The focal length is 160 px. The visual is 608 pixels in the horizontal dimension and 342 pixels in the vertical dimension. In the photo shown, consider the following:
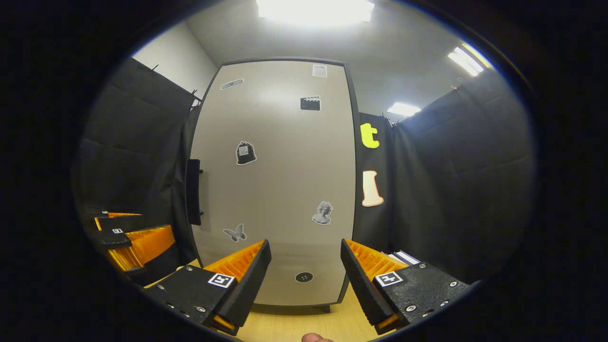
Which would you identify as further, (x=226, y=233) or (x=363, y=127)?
(x=363, y=127)

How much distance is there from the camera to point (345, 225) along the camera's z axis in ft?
0.89

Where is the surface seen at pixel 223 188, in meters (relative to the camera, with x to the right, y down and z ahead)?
(-0.158, 0.030, 0.262)

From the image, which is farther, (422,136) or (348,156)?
(422,136)

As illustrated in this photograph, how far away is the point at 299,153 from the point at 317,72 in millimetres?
254

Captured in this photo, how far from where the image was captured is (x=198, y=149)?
0.26 m

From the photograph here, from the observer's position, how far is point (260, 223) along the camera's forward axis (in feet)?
0.86

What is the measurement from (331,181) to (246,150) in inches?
6.86

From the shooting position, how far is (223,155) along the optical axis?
267 millimetres

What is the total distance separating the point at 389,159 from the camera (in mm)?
819

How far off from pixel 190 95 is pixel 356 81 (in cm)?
165.8

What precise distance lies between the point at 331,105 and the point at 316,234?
0.990ft

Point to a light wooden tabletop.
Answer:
(289,325)

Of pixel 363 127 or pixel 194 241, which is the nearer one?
pixel 194 241

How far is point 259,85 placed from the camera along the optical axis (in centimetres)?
28.8

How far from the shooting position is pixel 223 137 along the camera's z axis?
27.0cm

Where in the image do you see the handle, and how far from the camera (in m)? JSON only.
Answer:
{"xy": [193, 192], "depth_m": 0.235}

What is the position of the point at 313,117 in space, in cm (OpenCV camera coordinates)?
(1.7, -13.3, 28.9)

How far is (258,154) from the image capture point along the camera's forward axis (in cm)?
27.4
